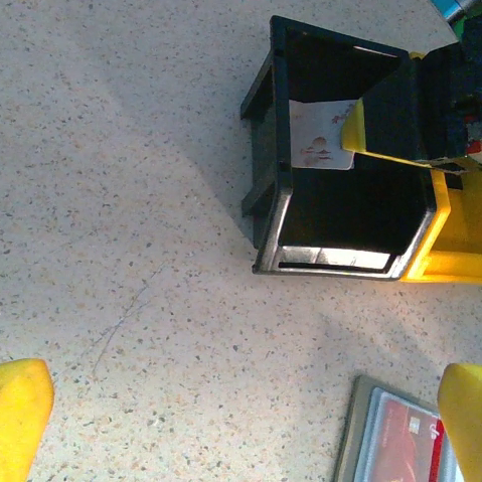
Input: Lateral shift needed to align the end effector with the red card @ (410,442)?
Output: 12.3 cm to the right
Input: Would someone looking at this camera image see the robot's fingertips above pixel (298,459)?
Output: yes
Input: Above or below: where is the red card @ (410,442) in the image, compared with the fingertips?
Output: below
